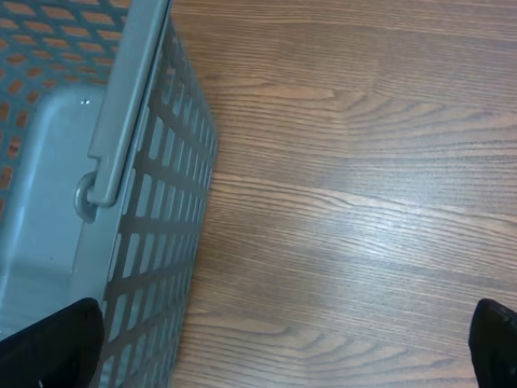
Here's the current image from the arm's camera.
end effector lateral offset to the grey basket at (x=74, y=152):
left: 26 cm
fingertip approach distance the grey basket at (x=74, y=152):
35 cm
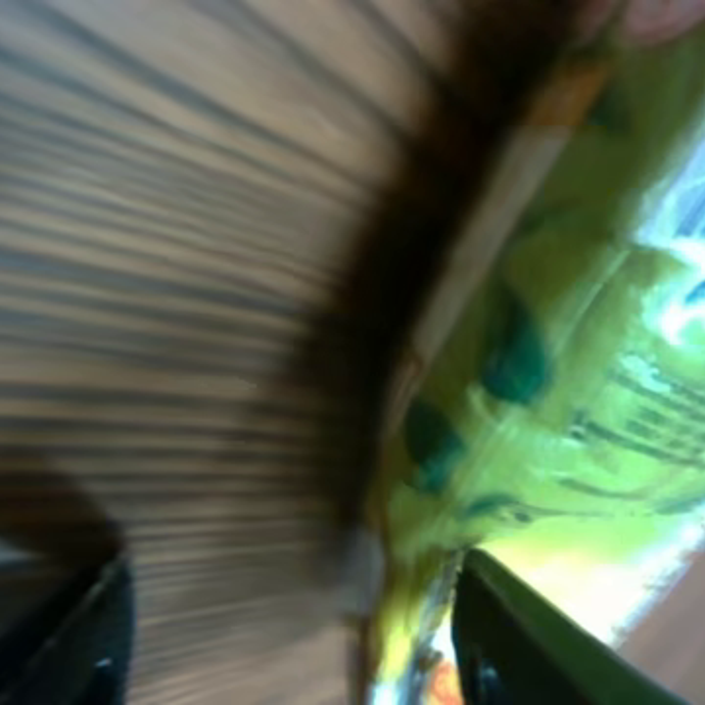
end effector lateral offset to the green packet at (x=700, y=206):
right: 5 cm
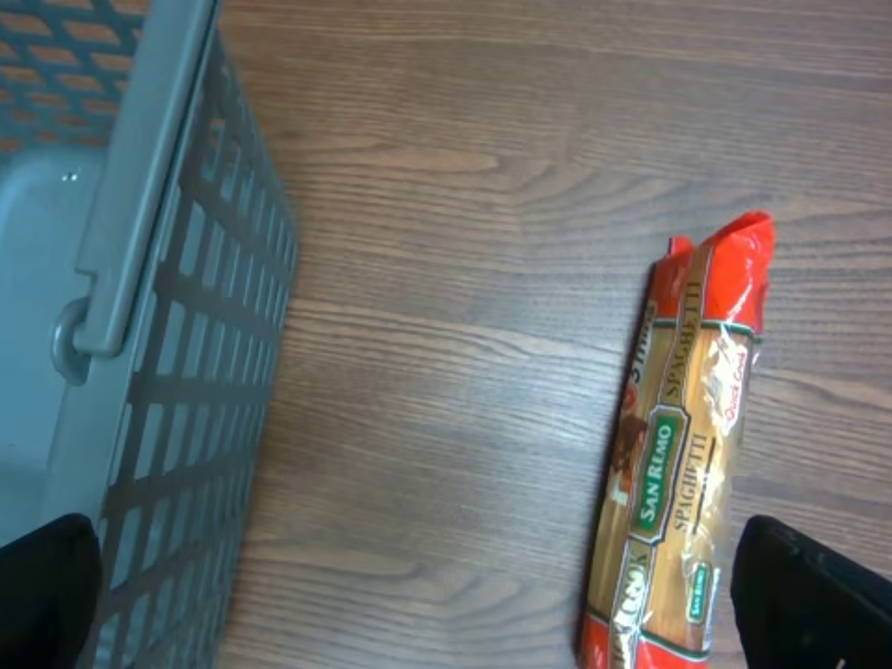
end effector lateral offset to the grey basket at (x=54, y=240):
left: 26 cm
